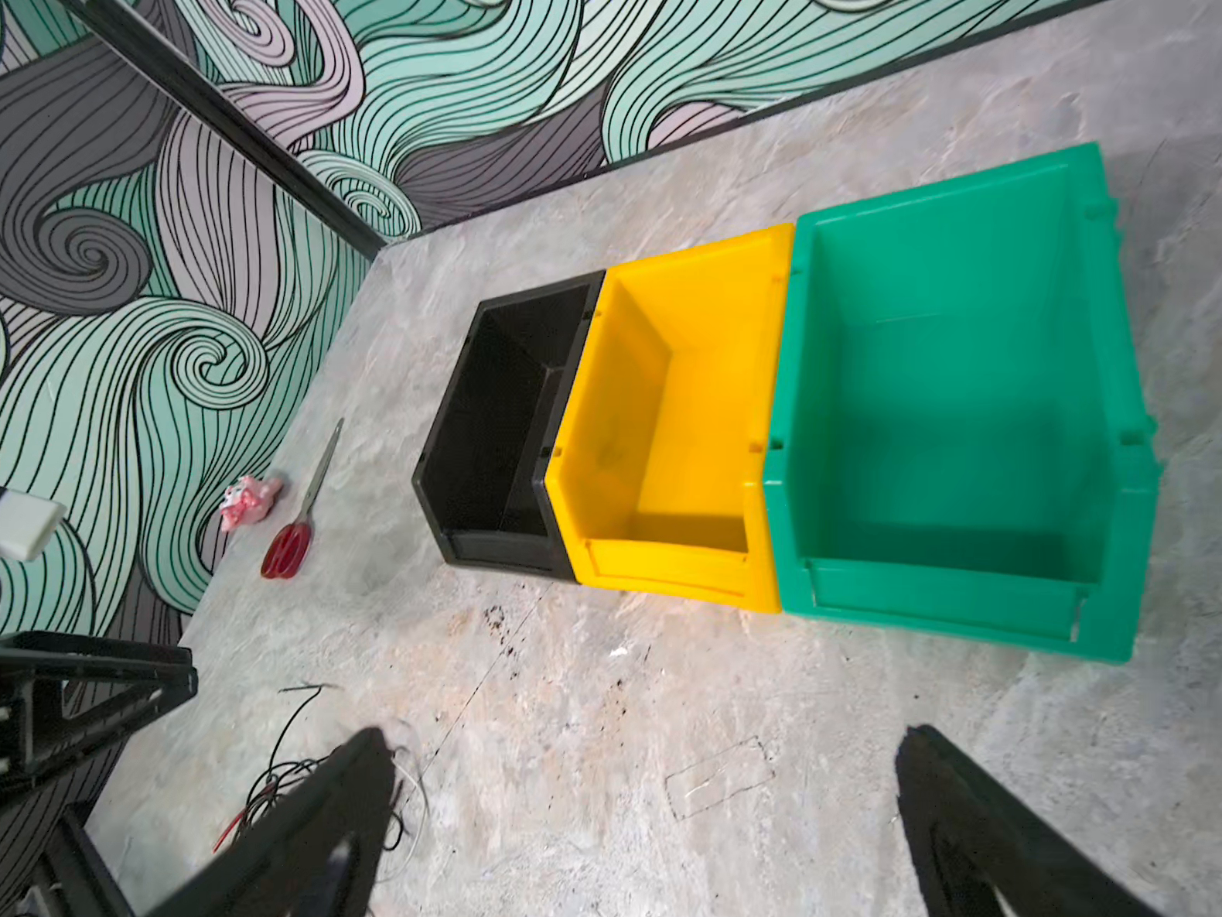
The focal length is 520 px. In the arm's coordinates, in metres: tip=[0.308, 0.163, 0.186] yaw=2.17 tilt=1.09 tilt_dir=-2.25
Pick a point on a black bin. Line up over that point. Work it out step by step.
Black bin: at (482, 462)
Spot straight below the gripper: (833, 781)
Gap right in the picture: about -0.209 m
Gap up in the picture: about 0.195 m
Picture right, in the arm's axes = (cos(yaw), sin(yaw)) = (cos(2.17), sin(2.17)) = (-0.564, 0.826)
Picture up, in the arm's axes = (-sin(yaw), cos(yaw)) = (-0.826, -0.564)
Move = gap right * picture right + gap up * picture up = -0.209 * (-0.564, 0.826) + 0.195 * (-0.826, -0.564) = (-0.043, -0.283) m
Target = tip + move = (0.308, 0.163) + (-0.043, -0.283) = (0.265, -0.120) m
Length of the move = sqrt((-0.043)^2 + (-0.283)^2) = 0.286 m
Lined up before moving (within 0.02 m)? 0.286 >= 0.02, so no
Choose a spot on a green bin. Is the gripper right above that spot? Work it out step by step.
Green bin: at (962, 475)
Spot straight below the gripper: (833, 781)
Gap right in the picture: about 0.084 m
Gap up in the picture: about 0.118 m
Picture right, in the arm's axes = (cos(yaw), sin(yaw)) = (cos(2.17), sin(2.17)) = (-0.564, 0.826)
Picture up, in the arm's axes = (-sin(yaw), cos(yaw)) = (-0.826, -0.564)
Move = gap right * picture right + gap up * picture up = 0.084 * (-0.564, 0.826) + 0.118 * (-0.826, -0.564) = (-0.145, 0.003) m
Target = tip + move = (0.308, 0.163) + (-0.145, 0.003) = (0.163, 0.166) m
Length of the move = sqrt((-0.145)^2 + 0.003^2) = 0.145 m
Lined up (within 0.02 m)? 0.145 >= 0.02, so no
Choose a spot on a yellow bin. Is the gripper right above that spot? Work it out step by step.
Yellow bin: at (663, 433)
Spot straight below the gripper: (833, 781)
Gap right in the picture: about -0.073 m
Gap up in the picture: about 0.191 m
Picture right, in the arm's axes = (cos(yaw), sin(yaw)) = (cos(2.17), sin(2.17)) = (-0.564, 0.826)
Picture up, in the arm's axes = (-sin(yaw), cos(yaw)) = (-0.826, -0.564)
Move = gap right * picture right + gap up * picture up = -0.073 * (-0.564, 0.826) + 0.191 * (-0.826, -0.564) = (-0.117, -0.168) m
Target = tip + move = (0.308, 0.163) + (-0.117, -0.168) = (0.191, -0.005) m
Length of the move = sqrt((-0.117)^2 + (-0.168)^2) = 0.205 m
Lined up (within 0.02 m)? 0.205 >= 0.02, so no
